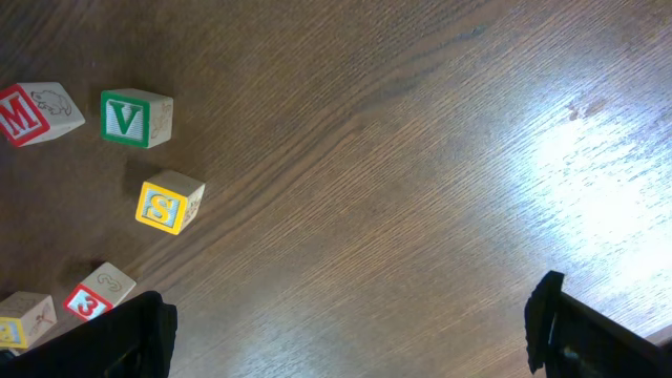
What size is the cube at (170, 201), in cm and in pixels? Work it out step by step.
Physical span ≈ 3.8 cm
Edges: (141, 191), (196, 211)
Span in pixels = sqrt((196 - 141)^2 + (211 - 191)^2) = 59 px
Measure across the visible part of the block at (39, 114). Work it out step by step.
Physical span ≈ 3.5 cm
Edges: (33, 83), (45, 139)
Span in pixels = sqrt((45 - 33)^2 + (139 - 83)^2) = 57 px
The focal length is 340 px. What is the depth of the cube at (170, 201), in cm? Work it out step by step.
Depth = focal length * physical span / span in pixels = 340 * 3.8 / 59 = 21.9 cm
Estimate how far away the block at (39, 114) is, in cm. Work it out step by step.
Depth = focal length * physical span / span in pixels = 340 * 3.5 / 57 = 20.9 cm
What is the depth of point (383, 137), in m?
0.236
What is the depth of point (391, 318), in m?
0.288
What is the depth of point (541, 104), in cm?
22.6
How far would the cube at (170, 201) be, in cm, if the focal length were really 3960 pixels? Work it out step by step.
Depth = focal length * physical span / span in pixels = 3960 * 3.8 / 59 = 255.1 cm
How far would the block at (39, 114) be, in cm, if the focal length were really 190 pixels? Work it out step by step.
Depth = focal length * physical span / span in pixels = 190 * 3.5 / 57 = 11.7 cm
